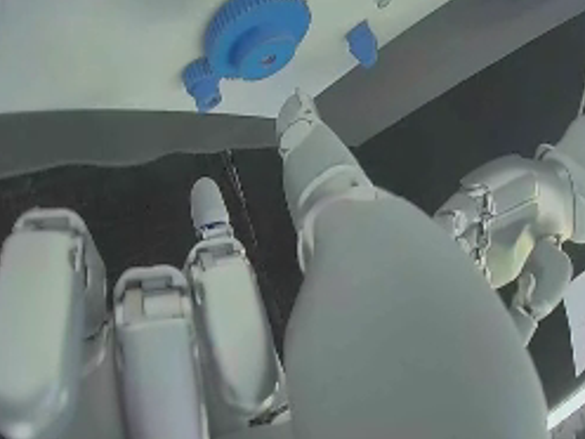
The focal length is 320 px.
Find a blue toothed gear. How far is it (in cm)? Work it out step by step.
Position in the image: (260, 27)
Endpoints: (209, 56), (308, 6)
Apparent size = sqrt((308 - 209)^2 + (56 - 6)^2) = 111 px
Real size: about 5.5 cm
Depth = focal length * real size / apparent size = 320 * 5.5 / 111 = 15.9 cm
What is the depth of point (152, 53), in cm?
14.5
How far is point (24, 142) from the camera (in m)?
0.140
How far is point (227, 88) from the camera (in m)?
0.223
